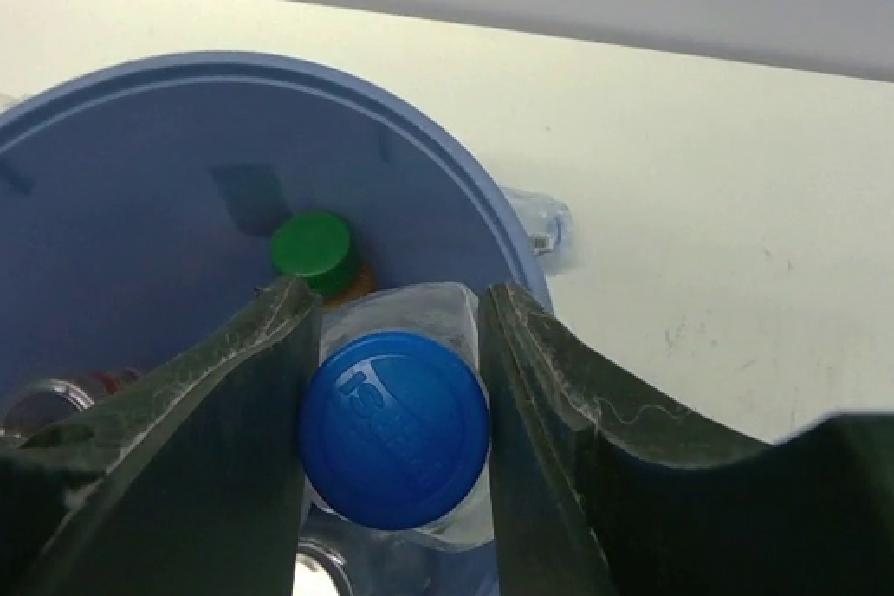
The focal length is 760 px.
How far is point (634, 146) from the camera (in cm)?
57.5
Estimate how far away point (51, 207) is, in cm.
30.3
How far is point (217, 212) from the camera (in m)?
0.367
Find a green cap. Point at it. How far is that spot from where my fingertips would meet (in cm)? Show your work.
Where the fingertips would meet: at (396, 292), depth ≈ 14.9 cm
Green cap: at (312, 248), depth ≈ 35.1 cm
Ahead = object depth - fingertip depth = 35.1 - 14.9 = 20.2 cm
Right of the fingertips ≈ -4.3 cm
Down from the fingertips ≈ 0.4 cm
Total distance = √(ahead² + right² + down²) = √(20.2² + (-4.3)² + 0.4²) = 20.7 cm
